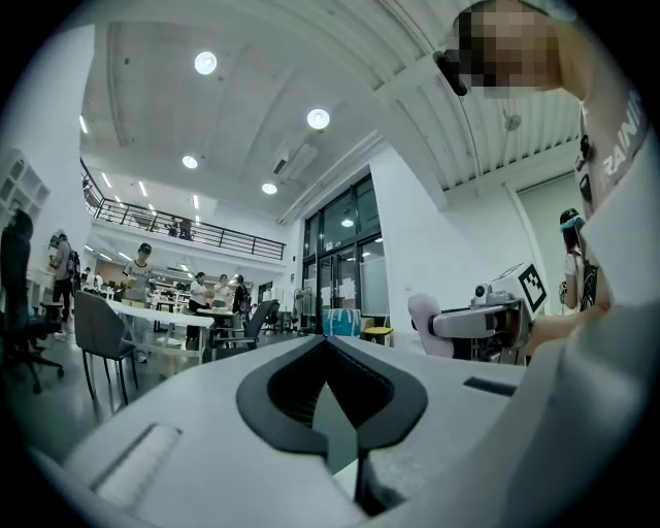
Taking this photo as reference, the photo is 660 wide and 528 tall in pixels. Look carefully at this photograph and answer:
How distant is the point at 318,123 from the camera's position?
10.176 ft

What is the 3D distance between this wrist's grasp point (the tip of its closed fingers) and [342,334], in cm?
237.8

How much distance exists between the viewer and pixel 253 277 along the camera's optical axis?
6.843 metres

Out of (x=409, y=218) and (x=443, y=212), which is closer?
(x=443, y=212)

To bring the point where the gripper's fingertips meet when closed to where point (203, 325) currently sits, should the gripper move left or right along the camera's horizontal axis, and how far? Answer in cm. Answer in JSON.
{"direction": "left", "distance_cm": 96.7}

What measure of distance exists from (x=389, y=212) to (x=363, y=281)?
1722mm

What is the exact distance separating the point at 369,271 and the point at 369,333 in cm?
163.3

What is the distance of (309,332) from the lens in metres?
4.804

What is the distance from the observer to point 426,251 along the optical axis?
7.798ft

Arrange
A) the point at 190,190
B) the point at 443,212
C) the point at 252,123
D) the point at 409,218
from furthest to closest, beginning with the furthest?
the point at 190,190, the point at 252,123, the point at 409,218, the point at 443,212

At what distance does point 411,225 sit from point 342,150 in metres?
3.451

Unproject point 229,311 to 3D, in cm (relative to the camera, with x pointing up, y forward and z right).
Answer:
(-102.6, 272.2, -195.1)

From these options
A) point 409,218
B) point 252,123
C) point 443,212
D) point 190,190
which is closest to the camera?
point 443,212

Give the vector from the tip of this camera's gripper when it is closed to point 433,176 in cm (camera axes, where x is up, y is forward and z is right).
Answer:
(120.4, 163.8, 144.6)

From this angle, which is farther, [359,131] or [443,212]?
[359,131]

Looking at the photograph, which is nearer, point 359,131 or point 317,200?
point 359,131

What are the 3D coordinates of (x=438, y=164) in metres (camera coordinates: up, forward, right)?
(1.321, 1.671, 1.525)

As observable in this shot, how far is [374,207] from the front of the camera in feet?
13.139

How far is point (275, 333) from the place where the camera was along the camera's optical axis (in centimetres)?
484.8

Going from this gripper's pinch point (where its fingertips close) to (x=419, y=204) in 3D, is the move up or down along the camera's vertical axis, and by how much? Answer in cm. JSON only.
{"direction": "up", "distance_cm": 109.8}

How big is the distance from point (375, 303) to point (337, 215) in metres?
3.170

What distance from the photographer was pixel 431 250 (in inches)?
90.85

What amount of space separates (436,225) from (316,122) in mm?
3601

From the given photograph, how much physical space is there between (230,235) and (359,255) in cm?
489.1

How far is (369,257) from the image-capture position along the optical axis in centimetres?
382.5

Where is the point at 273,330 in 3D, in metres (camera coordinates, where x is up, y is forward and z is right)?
(-2.583, 5.287, -1.981)

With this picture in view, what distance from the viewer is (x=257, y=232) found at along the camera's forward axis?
6.292 m
